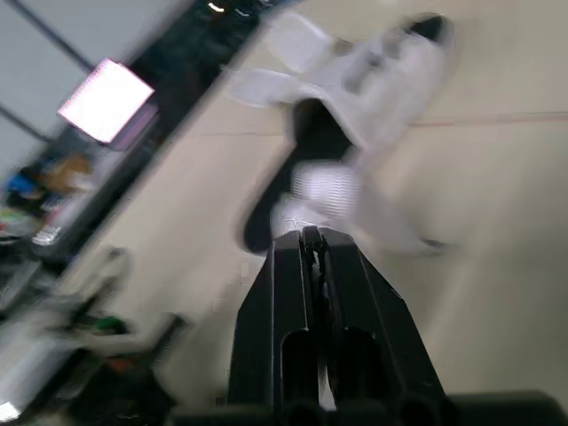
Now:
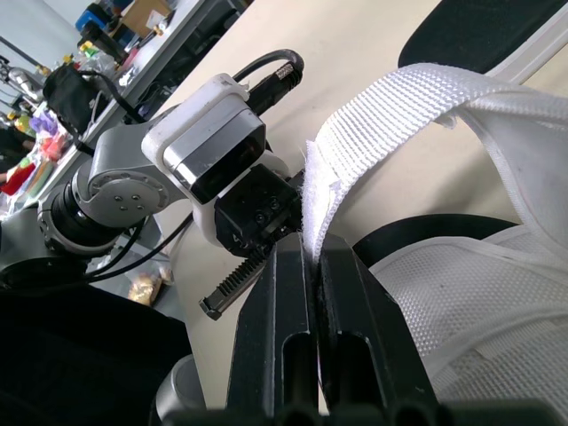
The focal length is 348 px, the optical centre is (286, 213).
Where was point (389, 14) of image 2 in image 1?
[244, 179]
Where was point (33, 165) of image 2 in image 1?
out of view
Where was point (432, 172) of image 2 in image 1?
hidden
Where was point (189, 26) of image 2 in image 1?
[110, 182]
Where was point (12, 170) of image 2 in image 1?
out of view
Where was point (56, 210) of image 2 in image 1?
out of view
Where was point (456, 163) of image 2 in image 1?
hidden
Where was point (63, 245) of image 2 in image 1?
out of view
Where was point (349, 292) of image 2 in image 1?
on the gripper
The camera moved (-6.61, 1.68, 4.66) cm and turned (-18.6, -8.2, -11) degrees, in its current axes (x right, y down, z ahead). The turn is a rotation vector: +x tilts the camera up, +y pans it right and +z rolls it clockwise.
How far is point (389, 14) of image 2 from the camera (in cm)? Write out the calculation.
Match in image 1: (244, 179)
Lens distortion: small
Without the rotation = (244, 179) rotated by (18.6, 8.2, 11) degrees = (312, 54)
Shift in x = 312 - 389 = -77 px
Pixels from centre = 312 - 286 = 26 px
Depth = (focal length · move right - pixels from centre · move ahead) / shift = (348 · (-6.61) - 26 · 4.66) / (-77) = (-2300.28 - 121.16) / (-77) = -2421.44 / (-77) = 31.4 cm
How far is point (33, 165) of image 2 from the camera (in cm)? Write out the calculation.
Match in image 1: out of view, so can't triangulate
Estimated depth ≈ 123.8 cm
